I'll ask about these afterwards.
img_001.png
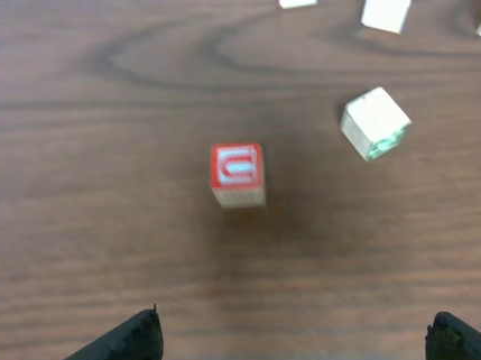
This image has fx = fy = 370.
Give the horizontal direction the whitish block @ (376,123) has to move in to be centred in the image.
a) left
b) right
a) left
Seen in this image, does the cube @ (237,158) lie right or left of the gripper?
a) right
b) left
b) left
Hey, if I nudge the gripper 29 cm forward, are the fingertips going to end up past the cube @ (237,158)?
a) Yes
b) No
a) Yes
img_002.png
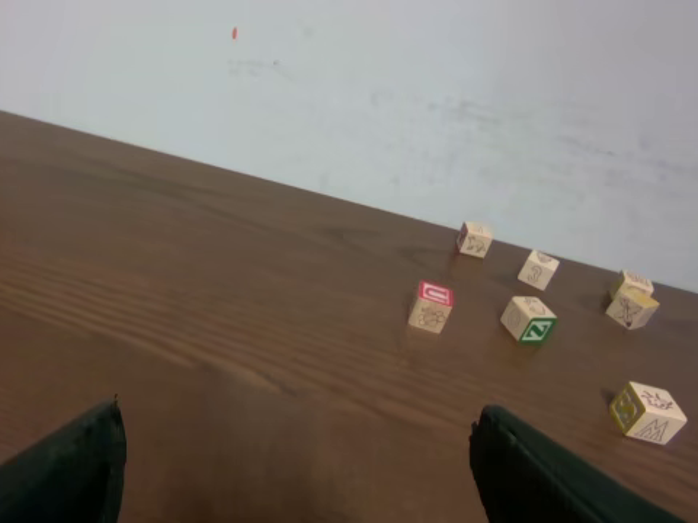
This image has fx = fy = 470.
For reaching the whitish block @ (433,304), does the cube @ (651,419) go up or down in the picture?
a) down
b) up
b) up
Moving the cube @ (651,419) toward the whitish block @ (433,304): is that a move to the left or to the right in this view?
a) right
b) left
b) left
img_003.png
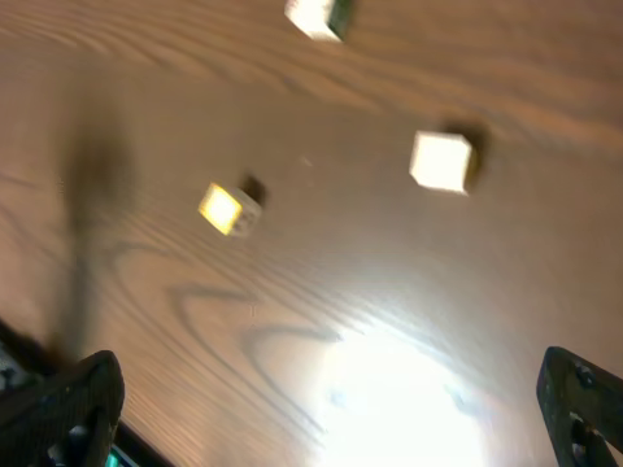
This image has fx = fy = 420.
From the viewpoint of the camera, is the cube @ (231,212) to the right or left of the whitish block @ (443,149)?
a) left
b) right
a) left
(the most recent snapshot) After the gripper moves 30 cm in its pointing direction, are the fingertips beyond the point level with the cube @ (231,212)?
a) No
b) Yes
b) Yes
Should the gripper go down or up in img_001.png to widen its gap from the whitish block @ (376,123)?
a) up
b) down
b) down
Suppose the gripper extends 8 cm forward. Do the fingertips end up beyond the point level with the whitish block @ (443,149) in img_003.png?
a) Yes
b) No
b) No
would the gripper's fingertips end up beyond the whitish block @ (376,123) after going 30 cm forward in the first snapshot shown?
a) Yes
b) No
a) Yes
